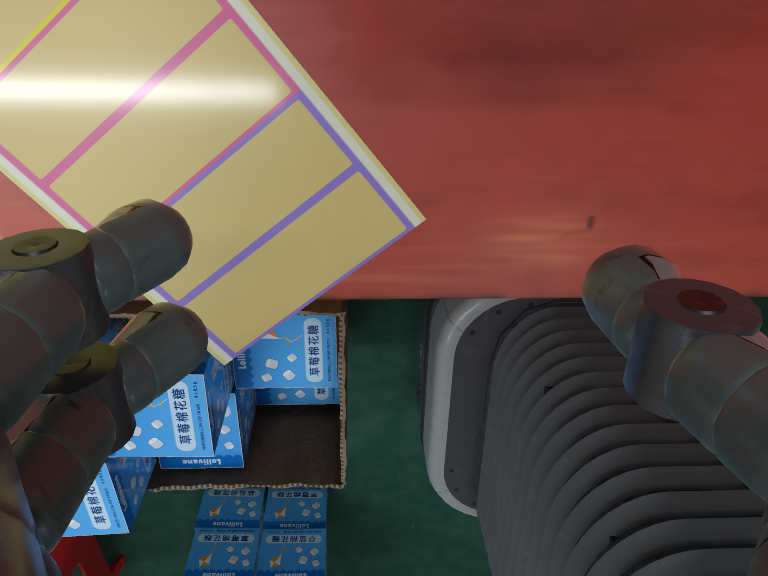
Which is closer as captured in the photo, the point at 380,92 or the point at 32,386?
the point at 32,386

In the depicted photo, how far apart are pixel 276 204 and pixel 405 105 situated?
0.066m

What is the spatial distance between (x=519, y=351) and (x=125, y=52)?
695mm

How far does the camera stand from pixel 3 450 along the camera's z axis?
0.066 m

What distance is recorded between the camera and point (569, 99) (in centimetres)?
24.0

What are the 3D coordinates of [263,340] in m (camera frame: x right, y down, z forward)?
(-0.146, 0.064, 0.754)

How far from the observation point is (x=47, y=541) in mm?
89

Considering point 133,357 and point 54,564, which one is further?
point 133,357

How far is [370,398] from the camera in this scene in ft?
4.134

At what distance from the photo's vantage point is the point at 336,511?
1414 millimetres

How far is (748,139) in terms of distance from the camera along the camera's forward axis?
25.1cm

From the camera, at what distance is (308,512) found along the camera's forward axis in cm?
130.7

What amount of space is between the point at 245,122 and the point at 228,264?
0.062m

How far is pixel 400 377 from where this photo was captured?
123.8 centimetres

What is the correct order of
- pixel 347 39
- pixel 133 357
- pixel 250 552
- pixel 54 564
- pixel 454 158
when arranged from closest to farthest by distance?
1. pixel 54 564
2. pixel 133 357
3. pixel 347 39
4. pixel 454 158
5. pixel 250 552

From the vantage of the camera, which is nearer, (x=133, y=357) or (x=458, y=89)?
(x=133, y=357)

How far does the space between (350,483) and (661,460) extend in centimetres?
88.2

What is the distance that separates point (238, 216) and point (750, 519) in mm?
514

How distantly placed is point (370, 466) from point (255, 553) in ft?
0.960

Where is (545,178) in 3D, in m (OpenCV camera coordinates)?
(0.066, -0.045, 0.255)

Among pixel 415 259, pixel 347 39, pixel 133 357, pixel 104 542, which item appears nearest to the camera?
pixel 133 357

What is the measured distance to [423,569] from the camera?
1527mm

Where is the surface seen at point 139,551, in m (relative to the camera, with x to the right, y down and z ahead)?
(-0.570, 0.614, 1.449)
